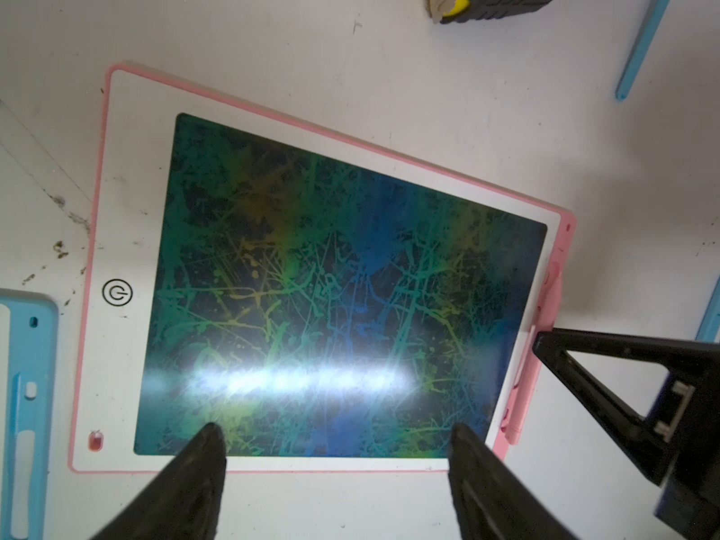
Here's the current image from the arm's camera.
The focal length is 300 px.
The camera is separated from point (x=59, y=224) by 129 mm.
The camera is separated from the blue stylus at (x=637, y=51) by 221 mm.
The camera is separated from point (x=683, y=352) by 171 mm.
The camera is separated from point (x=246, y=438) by 175 mm.
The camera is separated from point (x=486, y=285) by 214 mm.
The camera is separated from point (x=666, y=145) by 248 mm.
